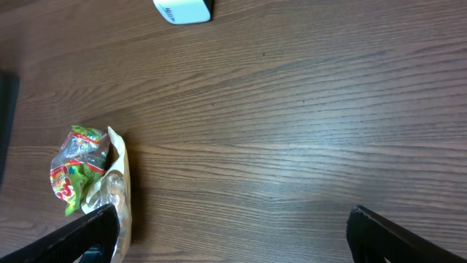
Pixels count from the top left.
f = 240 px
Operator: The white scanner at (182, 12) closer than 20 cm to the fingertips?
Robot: No
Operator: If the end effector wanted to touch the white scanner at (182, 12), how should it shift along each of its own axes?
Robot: Left by 8.3 cm, up by 8.7 cm, forward by 36.4 cm
